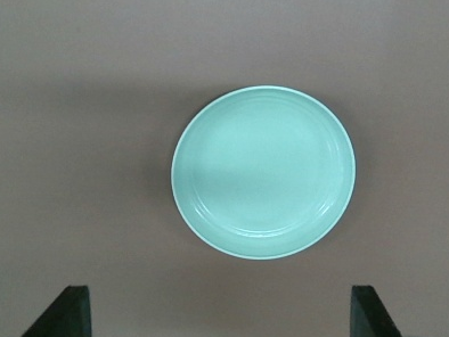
Horizontally, the green plate @ (263,170) is offset from the gripper to the right.
Along the gripper's pointing direction, the green plate @ (263,170) lies ahead of the fingertips by 33.2 cm.
